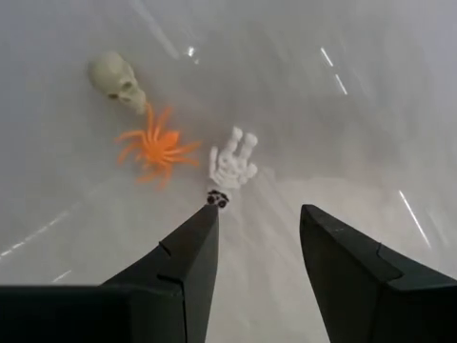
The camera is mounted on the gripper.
Does the orange spider at pixel (x=157, y=142) lie on the left-hand or right-hand side of the gripper? Left
How far do I shift left or right to line up with the small white figurine at pixel (x=110, y=71)? Left 6.0 centimeters
How far ahead of the fingertips, along the gripper's axis, is the orange spider at pixel (x=157, y=142)? 3.3 centimeters
Give the up/down error between the gripper's forward axis and the small white figurine at pixel (x=110, y=71), measured in the wrist camera view. Up 4.9 centimeters
